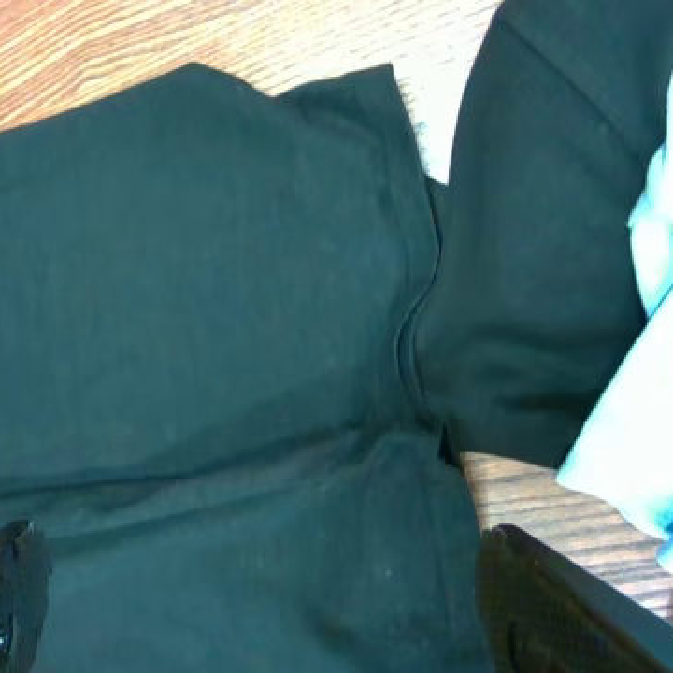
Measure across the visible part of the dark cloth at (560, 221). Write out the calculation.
Physical size ≈ 6.7 cm
Opposite edges: (447, 200), (628, 234)
Size in the image = √((628 − 447)² + (234 − 200)²) = 184 px
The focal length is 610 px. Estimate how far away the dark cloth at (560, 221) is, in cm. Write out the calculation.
Distance from the camera = focal length × physical size ÷ size in the image = 610 × 6.7 ÷ 184 = 22.2 cm
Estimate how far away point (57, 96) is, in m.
0.31
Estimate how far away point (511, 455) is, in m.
0.24
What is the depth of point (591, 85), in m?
0.22
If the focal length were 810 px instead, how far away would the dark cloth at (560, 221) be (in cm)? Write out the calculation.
Distance from the camera = focal length × physical size ÷ size in the image = 810 × 6.7 ÷ 184 = 29.5 cm
